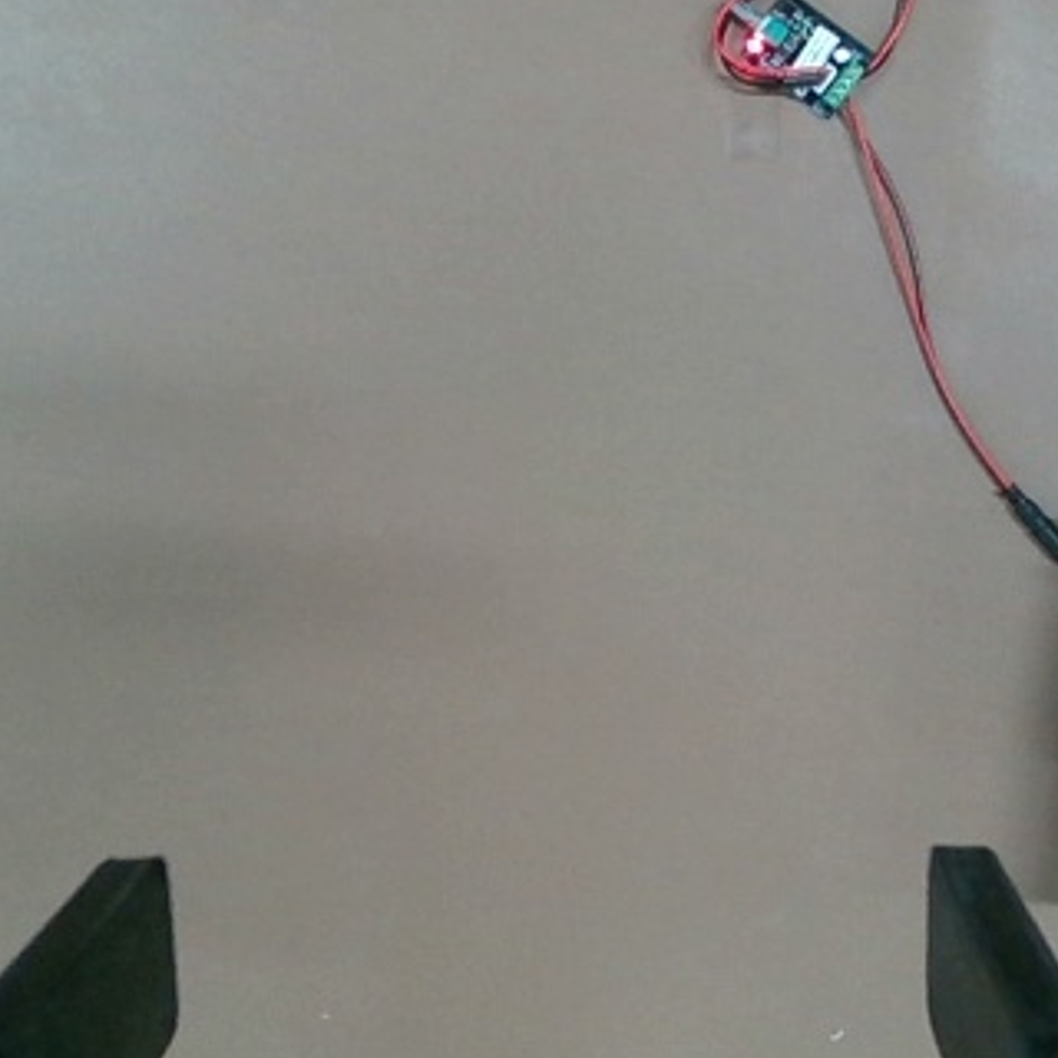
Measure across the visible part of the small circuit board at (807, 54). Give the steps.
Physical span ≈ 5.0 cm
Edge pixels: (761, 21), (855, 89)
Apparent span = √((855 - 761)² + (89 - 21)²) = 116 px
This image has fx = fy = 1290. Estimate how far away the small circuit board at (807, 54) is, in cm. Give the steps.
Depth = focal length × physical span / apparent span = 1290 × 5.0 / 116 = 55.6 cm
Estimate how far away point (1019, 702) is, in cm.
60.4
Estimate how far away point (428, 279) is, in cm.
58.0
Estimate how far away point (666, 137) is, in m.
0.573
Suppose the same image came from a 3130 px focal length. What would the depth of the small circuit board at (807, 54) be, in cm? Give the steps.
Depth = focal length × physical span / apparent span = 3130 × 5.0 / 116 = 134.9 cm
